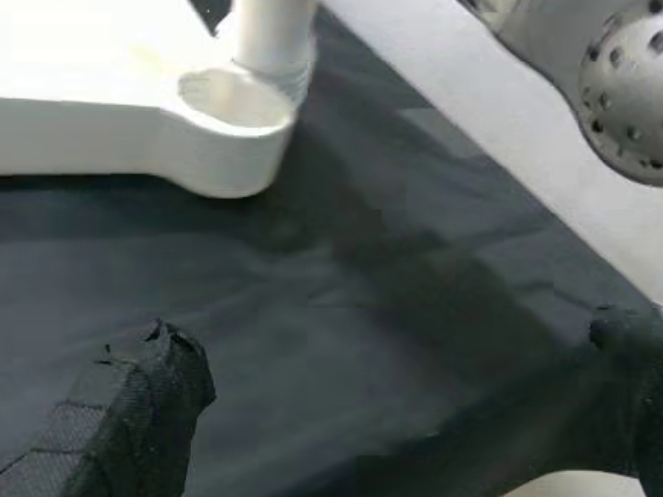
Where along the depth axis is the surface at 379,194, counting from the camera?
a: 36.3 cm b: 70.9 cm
a: 36.3 cm
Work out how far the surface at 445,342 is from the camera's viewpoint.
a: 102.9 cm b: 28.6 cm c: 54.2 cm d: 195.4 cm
b: 28.6 cm
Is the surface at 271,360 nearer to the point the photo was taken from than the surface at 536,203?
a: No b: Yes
b: Yes
